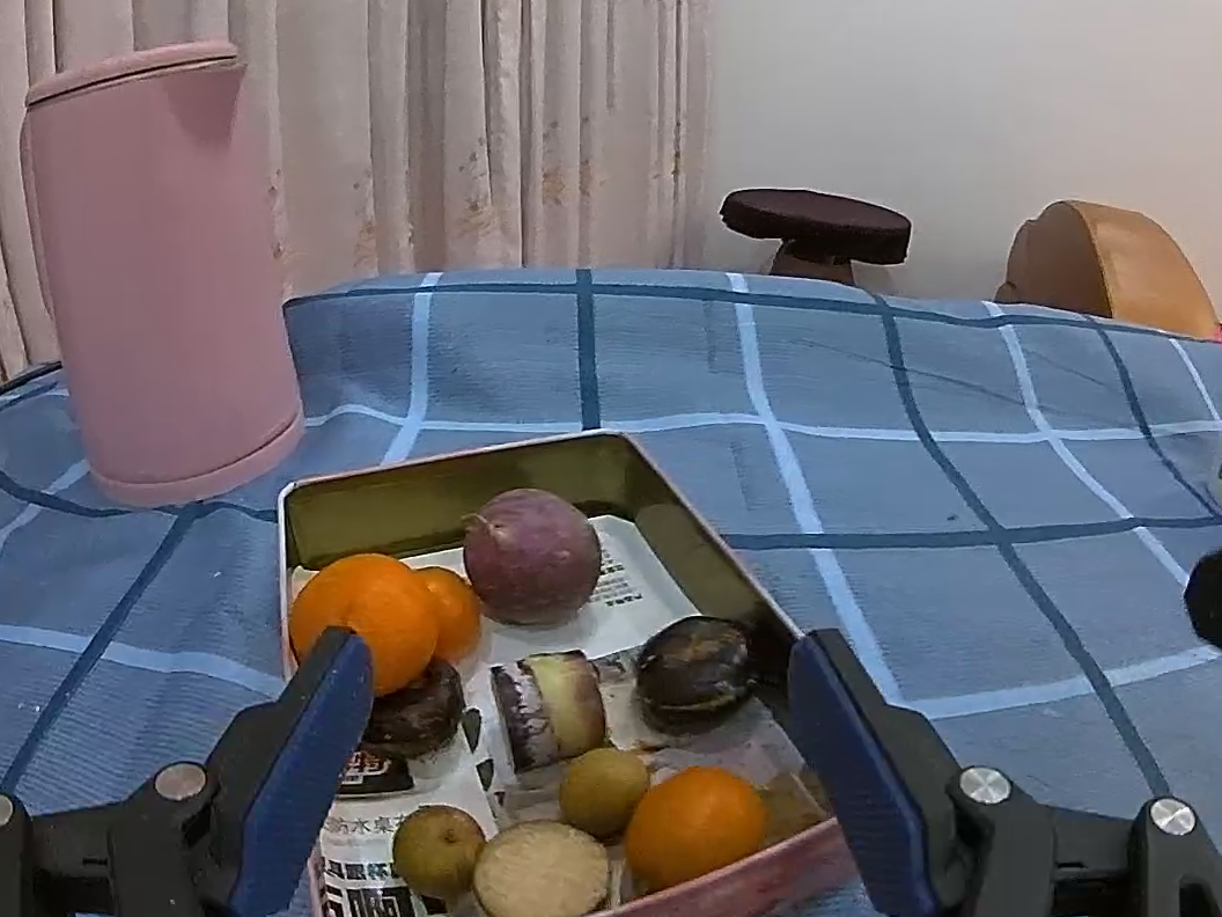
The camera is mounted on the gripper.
Estimate the purple round fruit's real width, not how big it looks in the image. I need it in inches. Reply in plain English.
Answer: It measures about 1.9 inches.
the depth at the pink tin tray? I need it in inches. Reply in plain English.
Answer: Somewhere near 10.3 inches.
How far apart are the tall pink kettle seen at (160,280) and the purple round fruit seen at (530,555) in real space, point to point? I need it in inches. Reply in plain English.
Answer: The distance is about 8.7 inches.
